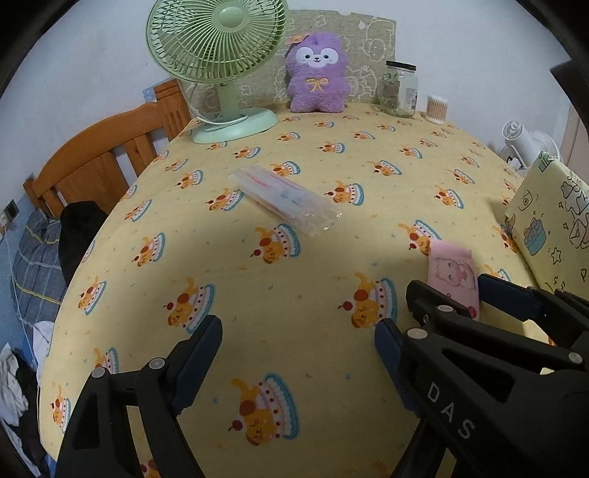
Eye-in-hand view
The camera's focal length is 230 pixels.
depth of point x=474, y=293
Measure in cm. Approximately 11.5 cm.
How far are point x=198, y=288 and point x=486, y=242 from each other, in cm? About 24.8 cm apart.
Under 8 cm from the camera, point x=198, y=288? No.
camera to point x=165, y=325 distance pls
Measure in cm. 12.7 cm.
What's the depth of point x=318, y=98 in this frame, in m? I'd say 0.390 m.
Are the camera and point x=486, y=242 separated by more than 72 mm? Yes.
